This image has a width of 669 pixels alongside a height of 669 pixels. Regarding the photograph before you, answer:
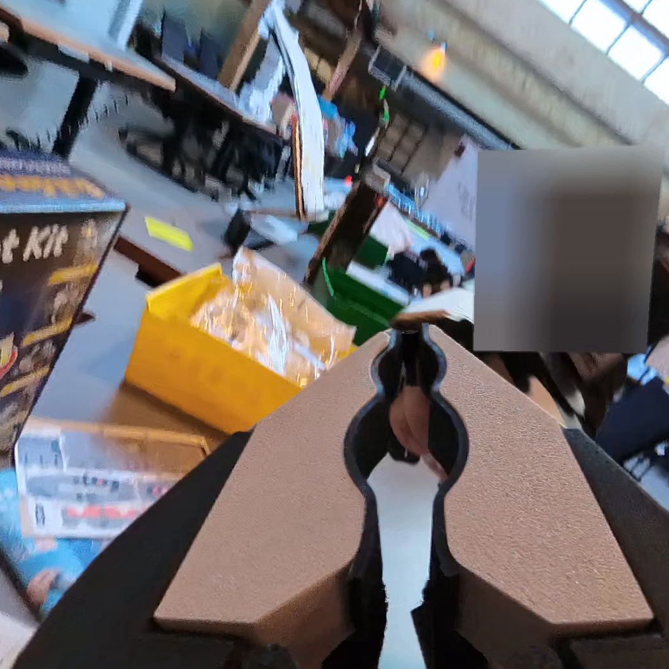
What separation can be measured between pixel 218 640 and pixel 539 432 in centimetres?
6.1

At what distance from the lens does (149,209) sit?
3.609 feet

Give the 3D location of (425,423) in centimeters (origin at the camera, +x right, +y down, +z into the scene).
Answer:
(4.5, 4.3, 23.6)

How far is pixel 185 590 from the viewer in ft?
0.228

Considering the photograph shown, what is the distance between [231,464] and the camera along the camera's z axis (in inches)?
3.58

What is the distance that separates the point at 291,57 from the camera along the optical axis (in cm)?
134.4

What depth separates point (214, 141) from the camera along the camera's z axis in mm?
5274

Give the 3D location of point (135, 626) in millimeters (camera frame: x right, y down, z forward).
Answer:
(-24, 37, 66)

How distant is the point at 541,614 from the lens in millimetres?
58

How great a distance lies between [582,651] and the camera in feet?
0.177

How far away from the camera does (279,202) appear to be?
5240 millimetres

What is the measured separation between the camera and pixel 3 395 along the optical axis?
1.233 feet

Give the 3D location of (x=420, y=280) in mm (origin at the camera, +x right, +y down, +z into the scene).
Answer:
(289, -162, 1613)
